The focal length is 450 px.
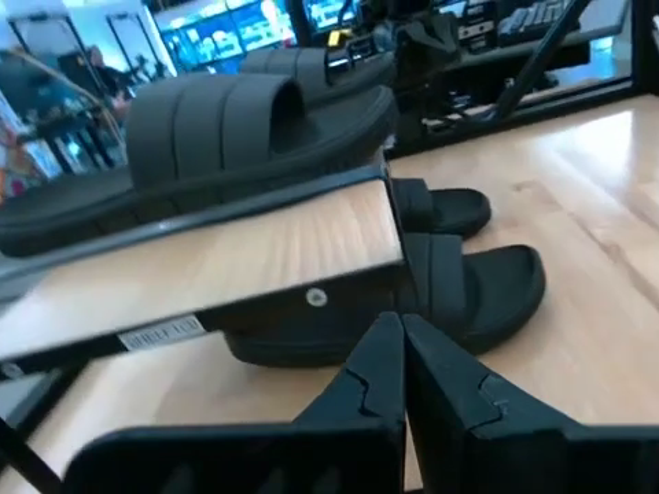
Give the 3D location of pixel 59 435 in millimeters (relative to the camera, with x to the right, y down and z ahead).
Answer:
(-224, 157, 381)

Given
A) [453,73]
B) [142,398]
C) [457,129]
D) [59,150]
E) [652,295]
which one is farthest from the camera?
[59,150]

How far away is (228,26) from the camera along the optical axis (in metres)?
4.760

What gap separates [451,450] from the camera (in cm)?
6.7

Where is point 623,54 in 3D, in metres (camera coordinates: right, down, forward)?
(0.491, -0.322, 0.704)

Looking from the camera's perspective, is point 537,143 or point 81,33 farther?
point 81,33

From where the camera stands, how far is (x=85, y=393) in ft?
1.391

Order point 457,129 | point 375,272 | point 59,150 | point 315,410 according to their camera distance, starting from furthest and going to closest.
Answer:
point 59,150
point 457,129
point 375,272
point 315,410

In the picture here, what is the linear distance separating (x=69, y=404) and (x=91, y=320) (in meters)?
0.286

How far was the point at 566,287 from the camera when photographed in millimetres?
337

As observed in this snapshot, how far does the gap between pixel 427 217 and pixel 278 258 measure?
27.9 centimetres

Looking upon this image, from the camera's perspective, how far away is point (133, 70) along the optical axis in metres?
4.991

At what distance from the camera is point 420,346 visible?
0.084 metres

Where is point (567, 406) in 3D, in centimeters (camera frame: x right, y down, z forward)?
(14.0, 9.4, 24.9)

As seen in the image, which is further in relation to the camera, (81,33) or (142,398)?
(81,33)

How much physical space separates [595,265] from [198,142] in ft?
1.034

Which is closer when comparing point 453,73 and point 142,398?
point 142,398

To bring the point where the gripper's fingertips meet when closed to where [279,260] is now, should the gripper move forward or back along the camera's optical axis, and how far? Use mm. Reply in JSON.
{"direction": "forward", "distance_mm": 78}

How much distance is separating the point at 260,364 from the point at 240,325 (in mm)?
203

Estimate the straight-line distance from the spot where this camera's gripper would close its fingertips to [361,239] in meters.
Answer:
0.075

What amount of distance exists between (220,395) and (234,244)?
19.2 cm

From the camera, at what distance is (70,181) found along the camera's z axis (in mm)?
328

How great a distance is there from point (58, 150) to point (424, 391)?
5063mm

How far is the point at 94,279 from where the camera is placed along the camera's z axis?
231mm

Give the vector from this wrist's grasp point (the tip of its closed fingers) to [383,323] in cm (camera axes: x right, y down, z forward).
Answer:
(-0.6, -0.3, -0.9)

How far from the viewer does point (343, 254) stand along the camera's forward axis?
0.173 metres

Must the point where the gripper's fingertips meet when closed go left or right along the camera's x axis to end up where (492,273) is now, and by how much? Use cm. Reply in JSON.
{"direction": "right", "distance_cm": 11.5}
